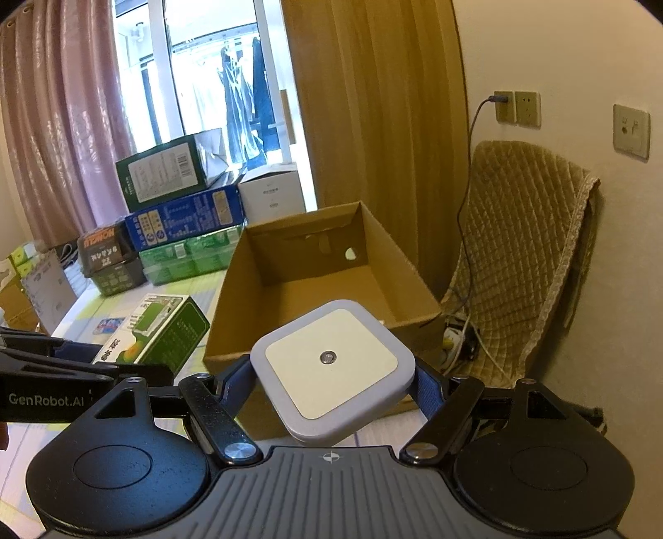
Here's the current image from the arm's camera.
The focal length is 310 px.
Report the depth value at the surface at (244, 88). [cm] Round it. The surface at (244, 88) sits about 188 cm away.
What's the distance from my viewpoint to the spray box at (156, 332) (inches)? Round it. Depth: 6 in.
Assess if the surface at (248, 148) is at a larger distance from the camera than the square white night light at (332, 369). Yes
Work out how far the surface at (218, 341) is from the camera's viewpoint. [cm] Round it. It's roughly 29 cm from the lens.
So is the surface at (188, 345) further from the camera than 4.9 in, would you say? Yes
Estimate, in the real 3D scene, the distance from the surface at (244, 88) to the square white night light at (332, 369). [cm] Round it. About 239 cm, straight-line.
